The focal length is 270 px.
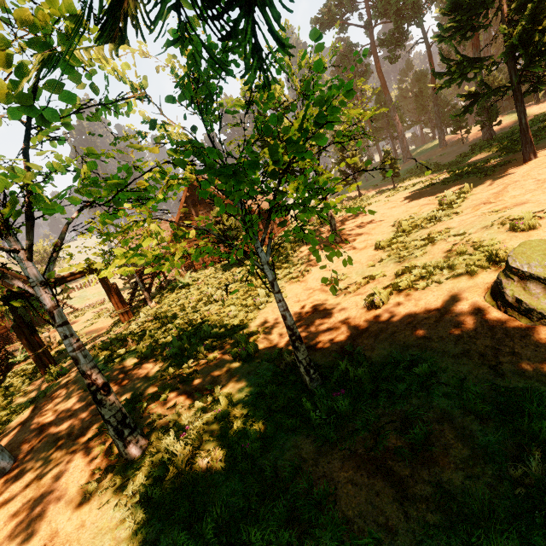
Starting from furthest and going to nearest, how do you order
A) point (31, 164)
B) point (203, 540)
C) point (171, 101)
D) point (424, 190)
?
point (424, 190) > point (203, 540) > point (31, 164) > point (171, 101)

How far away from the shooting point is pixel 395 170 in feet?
77.6

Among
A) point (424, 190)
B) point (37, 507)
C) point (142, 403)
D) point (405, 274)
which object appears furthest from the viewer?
point (424, 190)

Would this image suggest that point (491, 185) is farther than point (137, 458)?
Yes

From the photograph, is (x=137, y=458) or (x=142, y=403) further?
(x=142, y=403)

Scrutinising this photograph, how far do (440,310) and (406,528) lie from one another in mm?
3587

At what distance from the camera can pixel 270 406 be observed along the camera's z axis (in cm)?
461

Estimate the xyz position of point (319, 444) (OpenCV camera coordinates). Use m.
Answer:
(0.59, 2.18, 3.46)

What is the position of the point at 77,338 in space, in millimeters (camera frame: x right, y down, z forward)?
(-3110, 1037, 4336)

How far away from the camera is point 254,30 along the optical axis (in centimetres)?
134

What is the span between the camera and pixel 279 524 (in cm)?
274

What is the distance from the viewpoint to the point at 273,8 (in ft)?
4.02

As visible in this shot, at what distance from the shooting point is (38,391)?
9.85 metres

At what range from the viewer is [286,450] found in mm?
3615

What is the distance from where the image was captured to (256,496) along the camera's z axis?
3053 millimetres

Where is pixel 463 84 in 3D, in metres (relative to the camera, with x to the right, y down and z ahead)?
(33.74, -33.44, 48.31)

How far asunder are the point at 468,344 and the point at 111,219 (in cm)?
618

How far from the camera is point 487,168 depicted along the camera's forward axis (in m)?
12.5

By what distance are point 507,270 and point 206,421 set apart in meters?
5.57

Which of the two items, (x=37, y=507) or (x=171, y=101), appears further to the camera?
(x=37, y=507)

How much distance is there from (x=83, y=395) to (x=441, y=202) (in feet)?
46.2

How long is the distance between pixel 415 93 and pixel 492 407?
189 ft

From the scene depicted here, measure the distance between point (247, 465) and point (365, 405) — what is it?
5.80 ft
